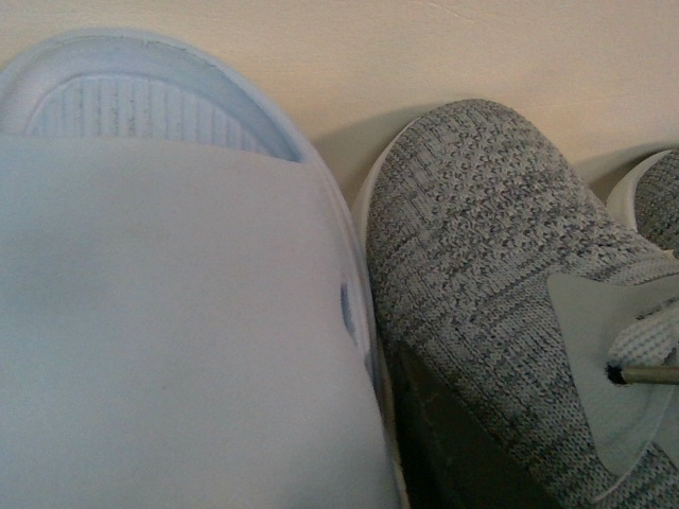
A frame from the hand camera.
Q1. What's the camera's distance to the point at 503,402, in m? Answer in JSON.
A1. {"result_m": 0.082}

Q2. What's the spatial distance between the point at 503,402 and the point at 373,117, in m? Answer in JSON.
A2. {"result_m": 0.089}

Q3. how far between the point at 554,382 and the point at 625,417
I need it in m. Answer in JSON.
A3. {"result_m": 0.012}

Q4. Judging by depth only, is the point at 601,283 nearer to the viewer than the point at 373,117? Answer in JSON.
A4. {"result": true}

